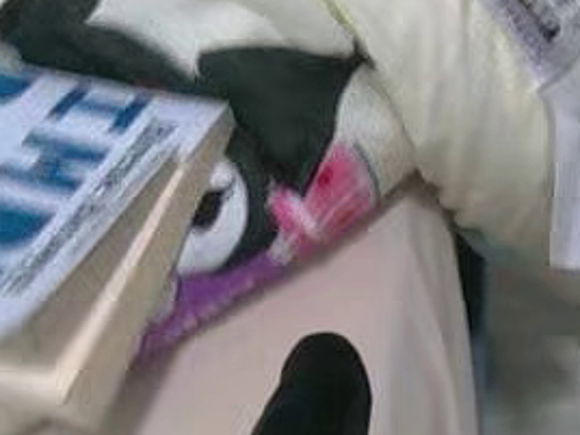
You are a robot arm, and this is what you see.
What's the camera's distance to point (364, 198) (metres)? 0.39
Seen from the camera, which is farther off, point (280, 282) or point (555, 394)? point (555, 394)
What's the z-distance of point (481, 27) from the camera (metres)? 0.37
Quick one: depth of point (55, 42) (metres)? 0.40
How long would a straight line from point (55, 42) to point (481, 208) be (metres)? 0.20
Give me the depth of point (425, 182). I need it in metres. 0.43
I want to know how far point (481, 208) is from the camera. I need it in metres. 0.41
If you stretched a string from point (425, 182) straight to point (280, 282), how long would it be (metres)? 0.09
